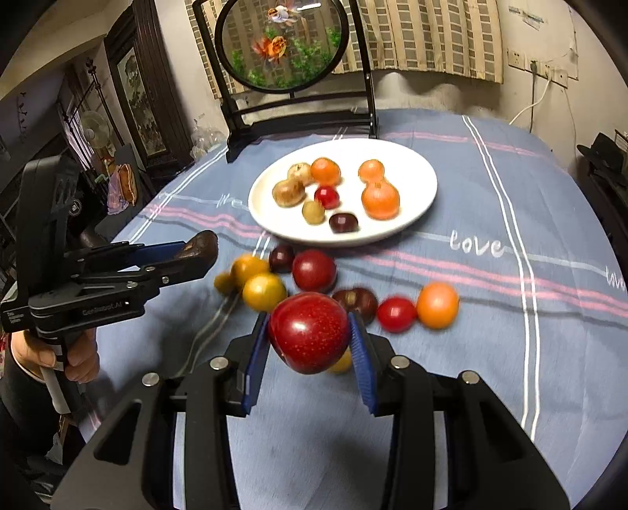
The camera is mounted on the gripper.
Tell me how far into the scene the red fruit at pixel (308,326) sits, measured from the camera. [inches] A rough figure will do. The red fruit at pixel (308,326) sits about 4 inches away.
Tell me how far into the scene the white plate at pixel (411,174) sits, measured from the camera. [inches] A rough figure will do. The white plate at pixel (411,174) sits about 12 inches away.
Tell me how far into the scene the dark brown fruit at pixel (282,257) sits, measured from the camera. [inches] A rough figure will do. The dark brown fruit at pixel (282,257) sits about 10 inches away.
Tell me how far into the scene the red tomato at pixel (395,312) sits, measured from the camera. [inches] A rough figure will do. The red tomato at pixel (395,312) sits about 7 inches away.
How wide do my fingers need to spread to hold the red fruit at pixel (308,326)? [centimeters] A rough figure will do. 3 centimeters
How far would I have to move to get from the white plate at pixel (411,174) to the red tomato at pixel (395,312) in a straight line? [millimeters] They're about 221 millimeters apart.
